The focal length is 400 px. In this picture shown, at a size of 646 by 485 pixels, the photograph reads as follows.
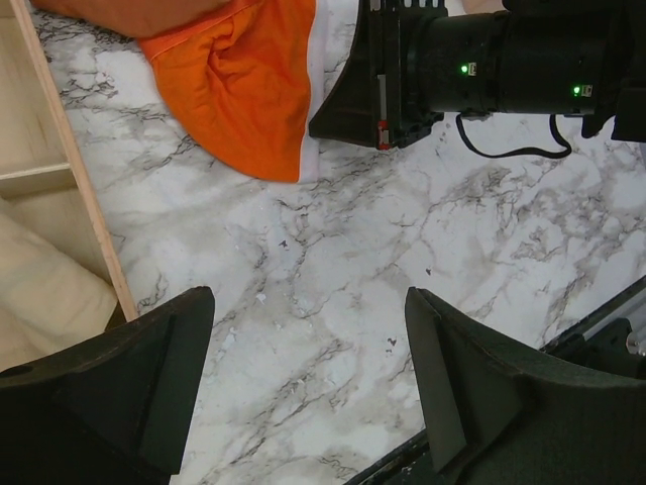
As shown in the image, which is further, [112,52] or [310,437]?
[310,437]

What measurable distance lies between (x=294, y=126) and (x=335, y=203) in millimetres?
74

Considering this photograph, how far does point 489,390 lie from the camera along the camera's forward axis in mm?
75

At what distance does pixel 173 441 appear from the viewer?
0.11m

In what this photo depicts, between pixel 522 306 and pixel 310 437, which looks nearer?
pixel 310 437

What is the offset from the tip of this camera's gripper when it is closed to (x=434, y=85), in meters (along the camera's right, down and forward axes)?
(0.073, -0.117, 0.090)

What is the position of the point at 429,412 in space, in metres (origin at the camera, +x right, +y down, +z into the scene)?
(0.031, 0.050, 0.119)

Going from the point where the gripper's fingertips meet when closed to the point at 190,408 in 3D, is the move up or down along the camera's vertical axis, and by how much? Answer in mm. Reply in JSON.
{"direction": "down", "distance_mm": 32}

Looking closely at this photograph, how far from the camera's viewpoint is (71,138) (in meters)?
0.17

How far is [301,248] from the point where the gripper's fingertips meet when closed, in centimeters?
18.6

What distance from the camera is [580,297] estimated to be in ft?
1.64

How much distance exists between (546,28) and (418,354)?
0.18m

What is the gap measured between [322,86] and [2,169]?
0.803ft

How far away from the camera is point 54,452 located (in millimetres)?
63

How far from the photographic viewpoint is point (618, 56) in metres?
0.19

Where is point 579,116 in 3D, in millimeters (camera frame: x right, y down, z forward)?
(137, -70, 211)

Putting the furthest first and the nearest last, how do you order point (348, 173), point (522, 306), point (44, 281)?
1. point (522, 306)
2. point (348, 173)
3. point (44, 281)

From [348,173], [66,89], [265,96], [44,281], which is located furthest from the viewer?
[348,173]

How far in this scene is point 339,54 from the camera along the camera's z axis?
1.190 ft

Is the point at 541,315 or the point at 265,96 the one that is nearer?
the point at 265,96

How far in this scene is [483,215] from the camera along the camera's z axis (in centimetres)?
43.2

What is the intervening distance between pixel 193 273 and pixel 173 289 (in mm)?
18

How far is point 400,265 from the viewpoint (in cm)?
37.7

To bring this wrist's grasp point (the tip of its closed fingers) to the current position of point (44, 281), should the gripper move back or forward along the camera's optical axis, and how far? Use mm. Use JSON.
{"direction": "forward", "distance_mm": 60}

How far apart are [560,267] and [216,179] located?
0.42 metres

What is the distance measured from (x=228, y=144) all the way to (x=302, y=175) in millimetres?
66

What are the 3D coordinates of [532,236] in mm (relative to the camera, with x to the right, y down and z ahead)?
(244, -12, 465)
